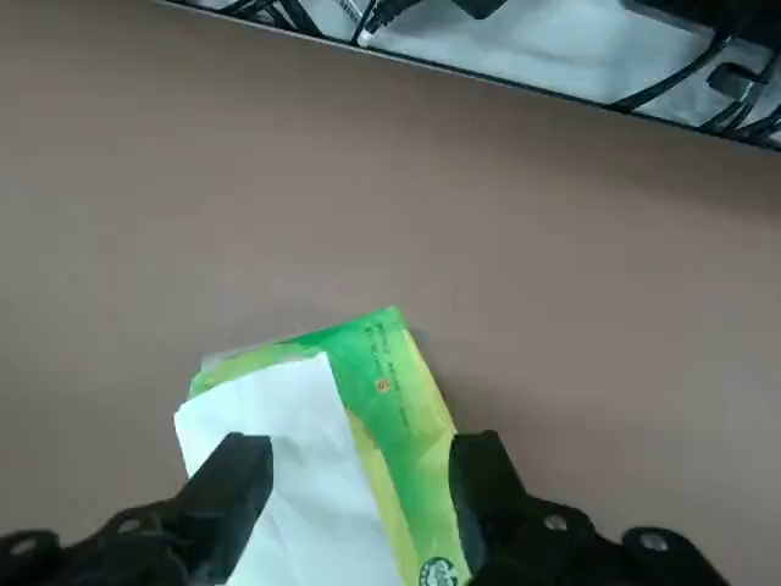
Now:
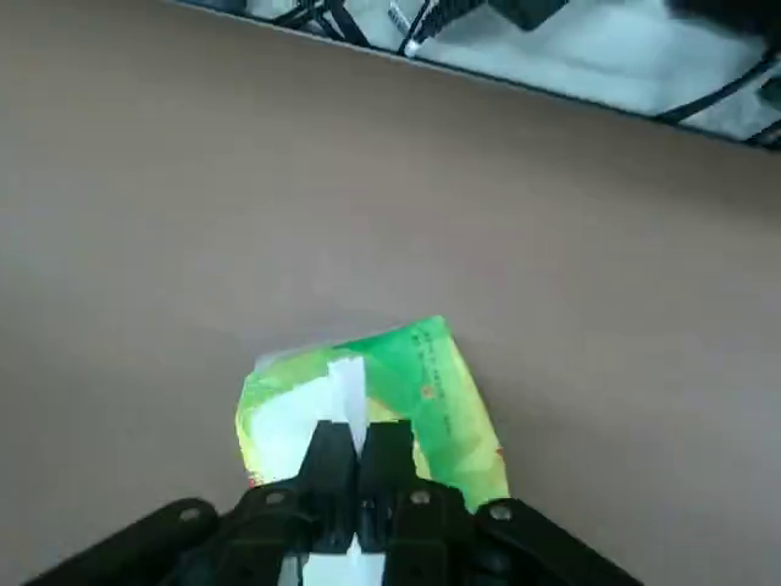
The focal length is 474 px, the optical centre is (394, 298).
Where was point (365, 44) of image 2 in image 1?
[317, 34]
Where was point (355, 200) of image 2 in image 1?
[310, 193]
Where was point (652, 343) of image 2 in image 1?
[612, 330]
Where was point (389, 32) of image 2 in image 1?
[342, 22]
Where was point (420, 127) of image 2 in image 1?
[374, 118]
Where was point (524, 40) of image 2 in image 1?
[477, 29]
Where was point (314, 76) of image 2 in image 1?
[264, 67]
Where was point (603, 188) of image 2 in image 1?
[560, 176]
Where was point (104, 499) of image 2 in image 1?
[49, 514]
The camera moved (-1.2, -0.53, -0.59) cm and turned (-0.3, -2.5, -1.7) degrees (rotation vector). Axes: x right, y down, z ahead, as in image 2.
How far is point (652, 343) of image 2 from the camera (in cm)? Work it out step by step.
In image 1: (612, 330)
Lens distortion: small
Without the rotation = (612, 330) rotated by (0.3, 2.5, 1.7) degrees = (636, 335)
Parallax in x = 636 − 652 = -16 px
Pixels from centre = 636 − 394 = 242 px
Depth = (focal length × move right − pixels from centre × move ahead) ÷ parallax = (474 × (-1.2) − 242 × (-0.59)) ÷ (-16) = (-568.8 − (-142.78)) ÷ (-16) = -426.02 ÷ (-16) = 26.6 cm
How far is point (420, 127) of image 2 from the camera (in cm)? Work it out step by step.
In image 1: (374, 118)
Lens distortion: small
Without the rotation = (374, 118) rotated by (0.3, 2.5, 1.7) degrees = (400, 115)
Parallax in x = 400 − 420 = -20 px
Pixels from centre = 400 − 394 = 6 px
Depth = (focal length × move right − pixels from centre × move ahead) ÷ parallax = (474 × (-1.2) − 6 × (-0.59)) ÷ (-20) = (-568.8 − (-3.54)) ÷ (-20) = -565.26 ÷ (-20) = 28.3 cm
